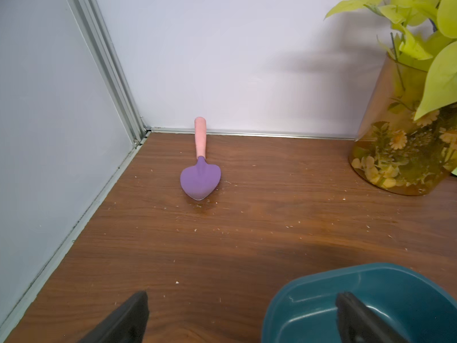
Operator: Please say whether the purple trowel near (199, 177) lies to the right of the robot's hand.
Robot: No
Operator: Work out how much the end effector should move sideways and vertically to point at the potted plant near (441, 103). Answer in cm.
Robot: 19.1 right; 7.2 up
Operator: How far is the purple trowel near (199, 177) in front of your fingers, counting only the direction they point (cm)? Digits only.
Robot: 24.9
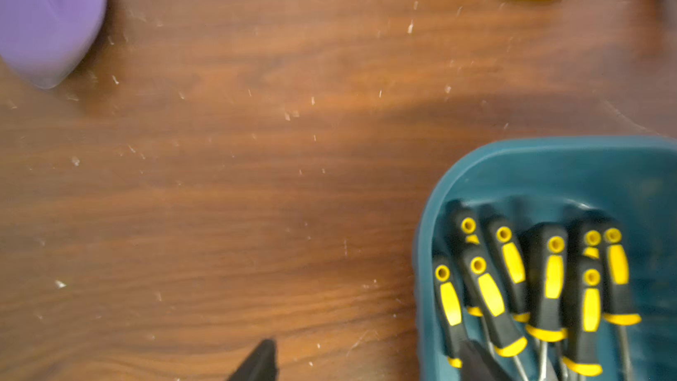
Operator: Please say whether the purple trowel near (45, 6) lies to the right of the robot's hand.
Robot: No
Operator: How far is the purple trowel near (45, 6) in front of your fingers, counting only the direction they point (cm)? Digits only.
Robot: 15.5
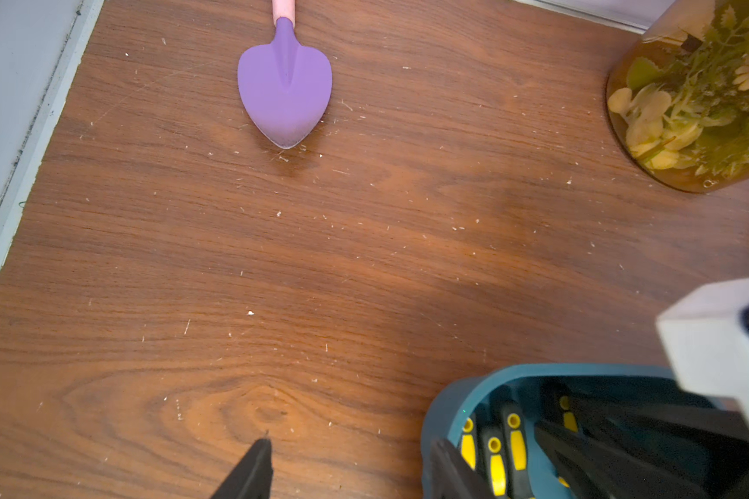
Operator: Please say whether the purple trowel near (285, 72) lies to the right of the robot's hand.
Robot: No
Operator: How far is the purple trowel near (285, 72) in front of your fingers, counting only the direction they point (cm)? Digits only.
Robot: 21.4
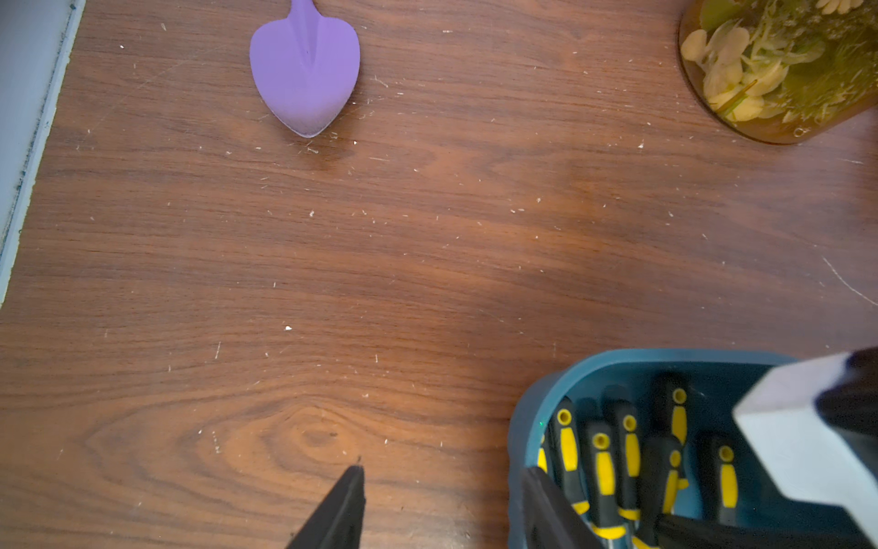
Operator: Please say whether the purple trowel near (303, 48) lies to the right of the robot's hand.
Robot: No
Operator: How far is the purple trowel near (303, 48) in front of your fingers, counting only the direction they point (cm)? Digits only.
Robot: 20.0
